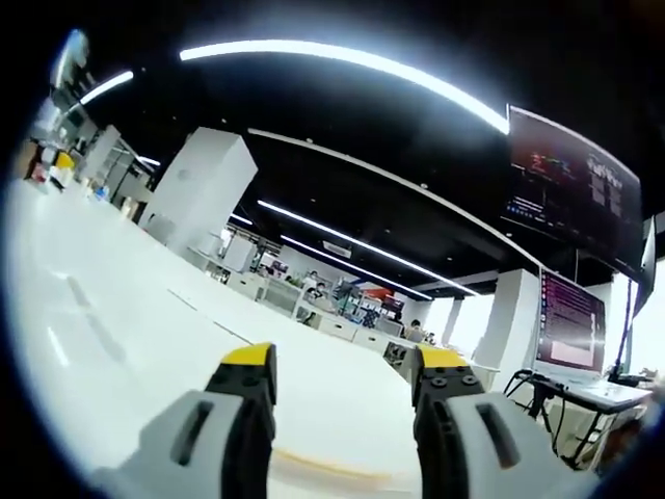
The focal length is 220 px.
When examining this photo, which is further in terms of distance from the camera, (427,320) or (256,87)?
(427,320)

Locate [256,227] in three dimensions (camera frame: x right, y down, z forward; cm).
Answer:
(-215.3, -61.4, 498.5)

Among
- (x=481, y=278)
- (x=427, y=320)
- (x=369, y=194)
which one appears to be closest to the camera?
(x=369, y=194)

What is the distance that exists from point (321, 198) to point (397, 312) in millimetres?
2995

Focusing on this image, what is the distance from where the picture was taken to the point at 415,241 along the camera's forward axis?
4196 mm

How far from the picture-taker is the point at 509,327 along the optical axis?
9.318ft

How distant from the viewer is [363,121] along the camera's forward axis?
2.12 meters

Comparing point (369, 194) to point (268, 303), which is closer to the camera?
point (268, 303)

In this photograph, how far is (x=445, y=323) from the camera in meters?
4.84

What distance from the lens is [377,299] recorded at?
489.6 cm

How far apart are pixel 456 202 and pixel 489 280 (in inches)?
97.85

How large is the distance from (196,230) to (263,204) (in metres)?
2.35

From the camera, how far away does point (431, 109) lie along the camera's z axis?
165.3 centimetres

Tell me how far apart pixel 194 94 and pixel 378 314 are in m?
4.65

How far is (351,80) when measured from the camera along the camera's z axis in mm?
1659

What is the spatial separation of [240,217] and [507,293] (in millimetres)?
6182

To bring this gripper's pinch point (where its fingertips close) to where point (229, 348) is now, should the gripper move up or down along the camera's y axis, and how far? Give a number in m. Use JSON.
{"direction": "down", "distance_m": 0.125}

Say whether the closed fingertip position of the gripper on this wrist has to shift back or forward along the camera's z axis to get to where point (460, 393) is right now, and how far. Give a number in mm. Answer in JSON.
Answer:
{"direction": "back", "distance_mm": 69}

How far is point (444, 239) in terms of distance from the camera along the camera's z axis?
368.7 cm

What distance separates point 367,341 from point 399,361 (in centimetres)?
161.8

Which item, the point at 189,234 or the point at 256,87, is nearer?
the point at 256,87

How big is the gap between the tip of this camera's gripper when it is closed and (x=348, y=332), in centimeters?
232.9

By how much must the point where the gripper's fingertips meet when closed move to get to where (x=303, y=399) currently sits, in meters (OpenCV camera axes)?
(-0.075, 0.175, 0.154)

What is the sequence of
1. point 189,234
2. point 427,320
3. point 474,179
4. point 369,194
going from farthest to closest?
1. point 427,320
2. point 369,194
3. point 189,234
4. point 474,179

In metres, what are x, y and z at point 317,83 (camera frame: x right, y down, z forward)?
(-0.292, -1.787, 1.800)

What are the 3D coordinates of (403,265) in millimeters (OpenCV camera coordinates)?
(1359, 304, 4946)

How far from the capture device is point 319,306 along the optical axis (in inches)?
120.87
